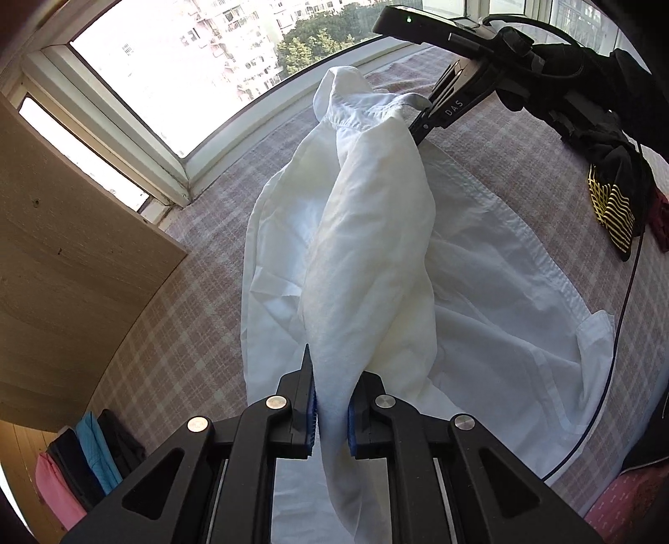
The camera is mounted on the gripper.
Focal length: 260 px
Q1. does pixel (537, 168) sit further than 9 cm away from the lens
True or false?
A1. true

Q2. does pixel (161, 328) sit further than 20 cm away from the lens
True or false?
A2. true

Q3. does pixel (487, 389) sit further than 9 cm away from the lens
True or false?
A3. true

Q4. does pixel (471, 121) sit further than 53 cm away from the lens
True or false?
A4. false

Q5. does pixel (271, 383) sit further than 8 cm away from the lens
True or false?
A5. true

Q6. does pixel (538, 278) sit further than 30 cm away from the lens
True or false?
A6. false

